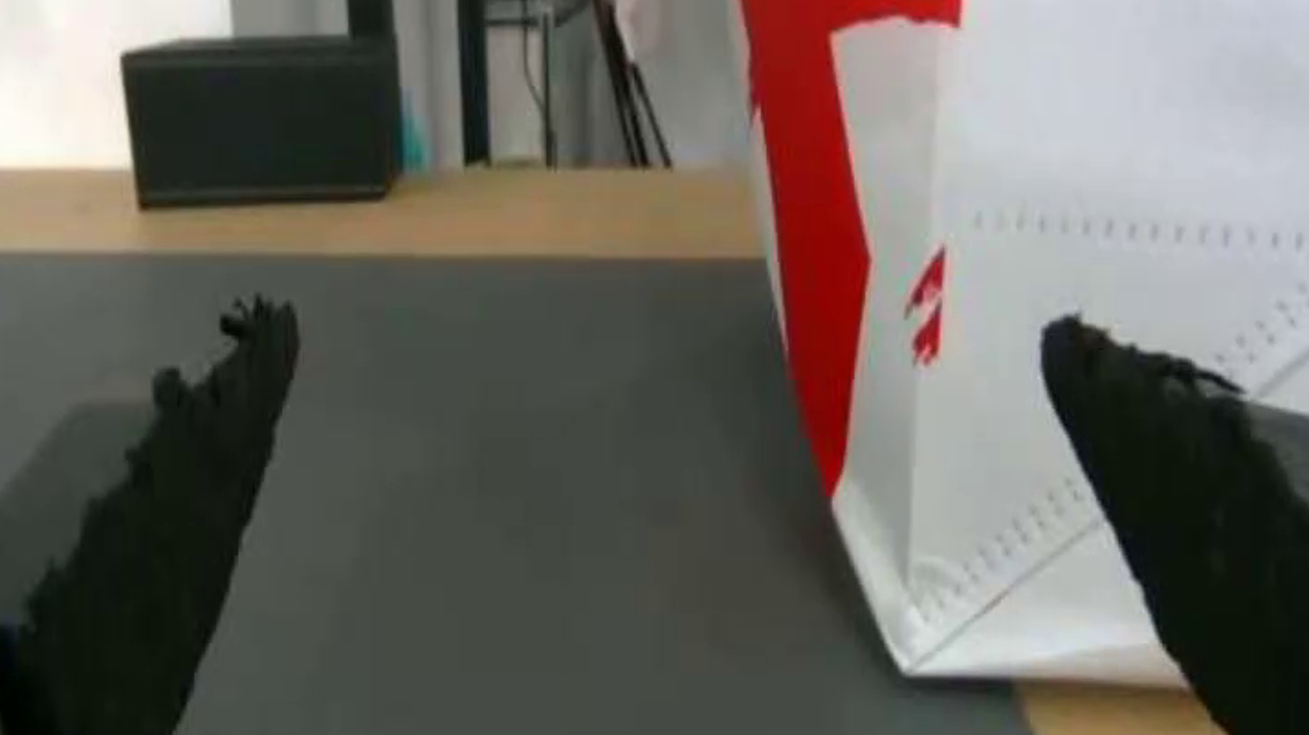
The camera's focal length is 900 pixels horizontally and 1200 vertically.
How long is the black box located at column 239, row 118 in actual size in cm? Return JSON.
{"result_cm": 21.3}

